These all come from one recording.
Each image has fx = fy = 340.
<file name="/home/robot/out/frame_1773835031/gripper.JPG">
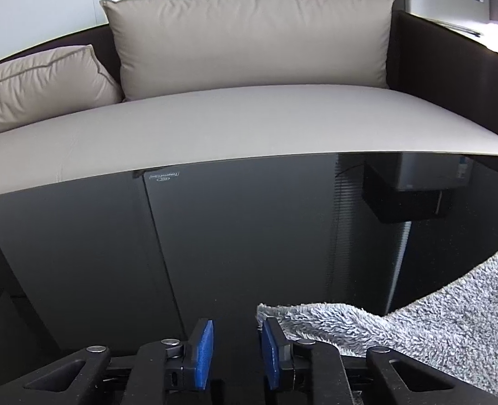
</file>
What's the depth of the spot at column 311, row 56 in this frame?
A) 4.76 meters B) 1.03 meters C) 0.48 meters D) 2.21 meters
B
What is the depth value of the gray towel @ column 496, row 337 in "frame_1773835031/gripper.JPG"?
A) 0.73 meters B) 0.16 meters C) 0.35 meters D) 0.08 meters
B
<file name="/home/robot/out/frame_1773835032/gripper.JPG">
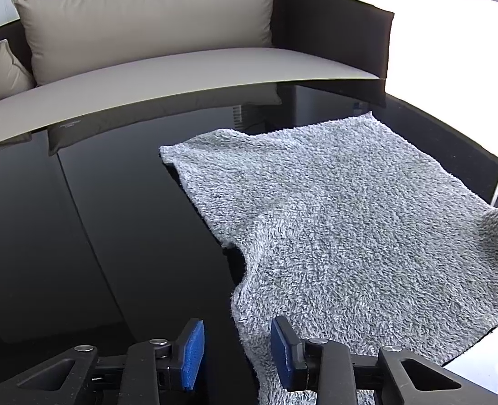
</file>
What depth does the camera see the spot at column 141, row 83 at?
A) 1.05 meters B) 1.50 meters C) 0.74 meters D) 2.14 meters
C
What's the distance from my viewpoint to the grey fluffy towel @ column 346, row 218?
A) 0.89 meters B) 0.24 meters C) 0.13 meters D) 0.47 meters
B
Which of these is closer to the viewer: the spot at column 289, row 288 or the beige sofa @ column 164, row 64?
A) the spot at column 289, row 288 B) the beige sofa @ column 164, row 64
A
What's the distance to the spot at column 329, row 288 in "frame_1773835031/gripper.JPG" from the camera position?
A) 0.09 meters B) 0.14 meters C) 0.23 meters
C
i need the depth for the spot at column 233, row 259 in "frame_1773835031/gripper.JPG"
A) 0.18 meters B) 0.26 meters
B
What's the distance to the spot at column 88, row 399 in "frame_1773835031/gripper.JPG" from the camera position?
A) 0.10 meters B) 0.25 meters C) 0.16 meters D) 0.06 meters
D
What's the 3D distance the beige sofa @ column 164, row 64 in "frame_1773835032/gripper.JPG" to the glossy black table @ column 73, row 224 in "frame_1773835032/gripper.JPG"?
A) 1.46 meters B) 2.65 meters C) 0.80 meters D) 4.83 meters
C
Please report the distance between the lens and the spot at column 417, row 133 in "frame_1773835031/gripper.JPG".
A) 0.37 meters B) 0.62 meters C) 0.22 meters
B
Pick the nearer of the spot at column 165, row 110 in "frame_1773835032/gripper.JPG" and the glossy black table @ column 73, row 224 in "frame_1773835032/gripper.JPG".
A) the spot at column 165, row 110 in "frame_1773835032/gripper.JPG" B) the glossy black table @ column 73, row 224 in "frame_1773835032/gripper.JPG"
B
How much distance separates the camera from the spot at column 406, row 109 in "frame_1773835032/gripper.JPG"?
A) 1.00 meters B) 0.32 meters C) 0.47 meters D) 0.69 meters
C
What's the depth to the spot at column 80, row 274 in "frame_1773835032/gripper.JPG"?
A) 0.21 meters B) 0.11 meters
A
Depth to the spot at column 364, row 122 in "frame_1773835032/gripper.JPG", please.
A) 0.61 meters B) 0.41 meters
B
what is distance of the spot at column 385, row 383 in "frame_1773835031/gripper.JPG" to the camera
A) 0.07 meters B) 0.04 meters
A
